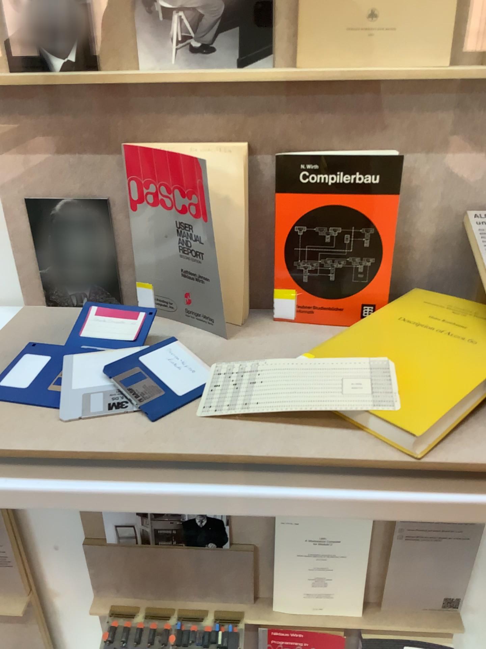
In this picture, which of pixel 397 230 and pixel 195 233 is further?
pixel 397 230

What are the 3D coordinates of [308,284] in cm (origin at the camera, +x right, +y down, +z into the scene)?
(8, -4, 67)

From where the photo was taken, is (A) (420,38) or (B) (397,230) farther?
(B) (397,230)

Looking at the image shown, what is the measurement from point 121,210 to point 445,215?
1.31 ft

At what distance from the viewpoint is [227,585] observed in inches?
41.0

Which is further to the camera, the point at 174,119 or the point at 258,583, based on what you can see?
the point at 258,583

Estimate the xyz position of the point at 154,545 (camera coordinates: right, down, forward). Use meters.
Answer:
(-0.16, 0.42, 1.00)

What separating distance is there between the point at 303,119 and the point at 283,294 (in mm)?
207

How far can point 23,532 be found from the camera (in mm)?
1041

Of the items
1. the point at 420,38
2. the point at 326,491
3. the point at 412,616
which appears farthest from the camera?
the point at 412,616

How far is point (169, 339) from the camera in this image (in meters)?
0.63

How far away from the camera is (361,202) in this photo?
2.01ft

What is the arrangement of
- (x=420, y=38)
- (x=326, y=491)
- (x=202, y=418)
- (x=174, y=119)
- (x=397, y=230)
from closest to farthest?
(x=326, y=491) < (x=202, y=418) < (x=420, y=38) < (x=174, y=119) < (x=397, y=230)

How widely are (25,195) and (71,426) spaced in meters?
0.33

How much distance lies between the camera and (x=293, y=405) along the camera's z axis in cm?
51

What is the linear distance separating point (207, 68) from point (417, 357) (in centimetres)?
39

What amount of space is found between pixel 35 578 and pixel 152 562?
0.88 ft

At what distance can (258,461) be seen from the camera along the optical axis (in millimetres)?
469

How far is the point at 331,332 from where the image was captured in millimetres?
660

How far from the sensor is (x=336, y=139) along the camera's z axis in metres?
0.62

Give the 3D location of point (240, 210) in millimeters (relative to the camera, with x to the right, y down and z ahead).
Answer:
(-2, -129, 652)

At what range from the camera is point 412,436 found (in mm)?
458

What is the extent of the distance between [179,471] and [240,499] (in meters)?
0.06
